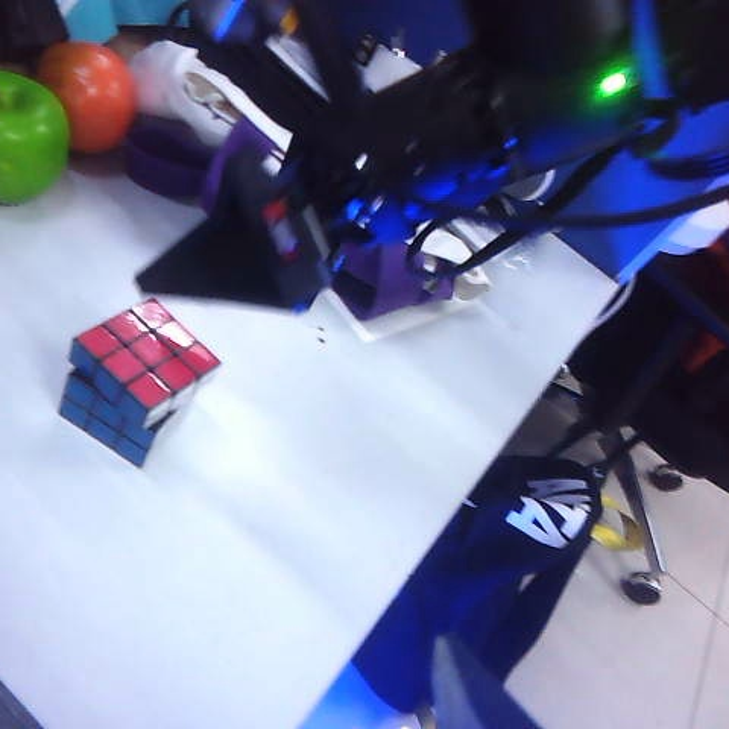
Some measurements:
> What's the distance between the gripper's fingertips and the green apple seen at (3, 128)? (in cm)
40.4
